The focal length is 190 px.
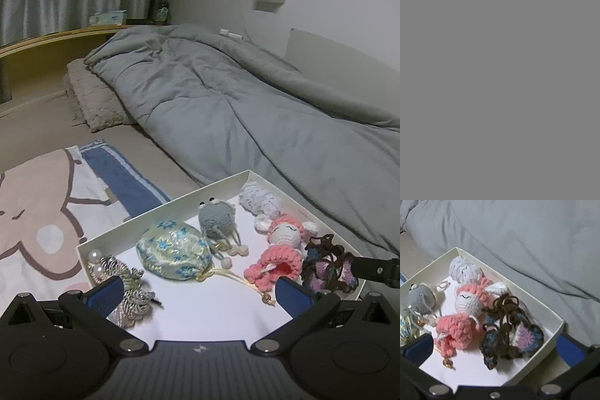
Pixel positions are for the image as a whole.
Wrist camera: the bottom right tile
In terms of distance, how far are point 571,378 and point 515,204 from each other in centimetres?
28.3

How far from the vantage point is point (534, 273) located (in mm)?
244

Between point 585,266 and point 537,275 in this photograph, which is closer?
point 585,266

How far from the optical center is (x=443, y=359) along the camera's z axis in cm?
27.6

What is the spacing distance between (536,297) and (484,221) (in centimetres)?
16.9

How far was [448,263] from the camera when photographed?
1.261ft

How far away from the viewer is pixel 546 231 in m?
0.23

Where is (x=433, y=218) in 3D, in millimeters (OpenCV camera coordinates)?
(-171, -208, 438)

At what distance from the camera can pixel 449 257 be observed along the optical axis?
380 millimetres

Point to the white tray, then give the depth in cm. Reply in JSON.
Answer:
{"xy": [556, 327], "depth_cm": 23.4}

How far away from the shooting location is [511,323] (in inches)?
9.26

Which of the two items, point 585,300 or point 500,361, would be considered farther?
point 500,361

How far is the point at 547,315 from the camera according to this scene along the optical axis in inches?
9.49

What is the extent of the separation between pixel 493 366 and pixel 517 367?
0.04 metres

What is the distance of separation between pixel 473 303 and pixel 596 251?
7.08 inches

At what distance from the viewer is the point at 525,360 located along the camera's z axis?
0.25 meters

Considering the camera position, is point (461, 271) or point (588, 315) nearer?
point (588, 315)

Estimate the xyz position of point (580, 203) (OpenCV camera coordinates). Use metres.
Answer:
(0.116, -0.135, 0.230)
